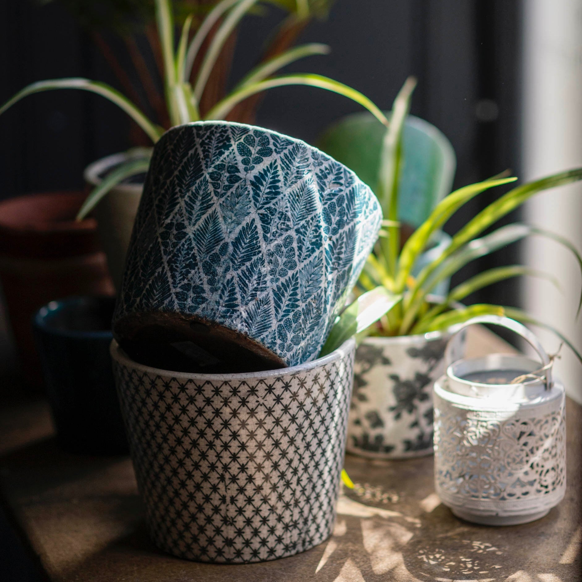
### the green variegated leaf @ (393,173) further from lens than the metal lantern
yes

### Depth estimate for the teal fern-patterned ceramic pot @ (244,247), please. Round it.
70 cm

### Report the point-to-point distance between the metal lantern @ (500,434) and the teal fern-patterned ceramic pot @ (244,247). Round it.
22 cm

### At what distance from the camera does point (366,225) appear? Round it.
76 cm

### Checking: how far is point (303,493) from my camera right now? Round it.
75 cm

### Depth to point (219,332), please. Round it.
70 cm

### Tell me the distance between the green variegated leaf @ (393,173) and point (303,493). Round it.
29 cm

